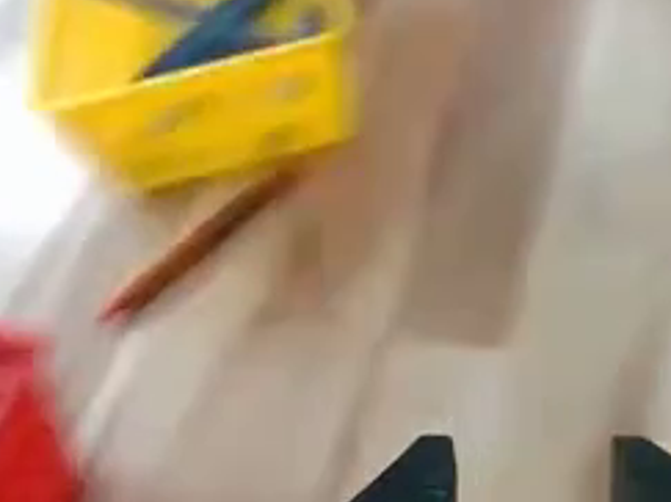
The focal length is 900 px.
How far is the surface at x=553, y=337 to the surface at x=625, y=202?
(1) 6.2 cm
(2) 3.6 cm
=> (1) 6.2 cm
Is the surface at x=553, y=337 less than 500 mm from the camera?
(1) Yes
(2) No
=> (1) Yes
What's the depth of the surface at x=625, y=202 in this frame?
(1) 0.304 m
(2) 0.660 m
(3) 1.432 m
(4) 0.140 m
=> (1) 0.304 m
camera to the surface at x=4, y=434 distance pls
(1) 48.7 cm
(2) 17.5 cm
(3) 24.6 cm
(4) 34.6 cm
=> (3) 24.6 cm
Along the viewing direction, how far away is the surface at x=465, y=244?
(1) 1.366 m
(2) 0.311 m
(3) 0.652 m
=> (2) 0.311 m
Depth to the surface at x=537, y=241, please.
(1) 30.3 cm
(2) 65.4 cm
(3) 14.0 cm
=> (1) 30.3 cm
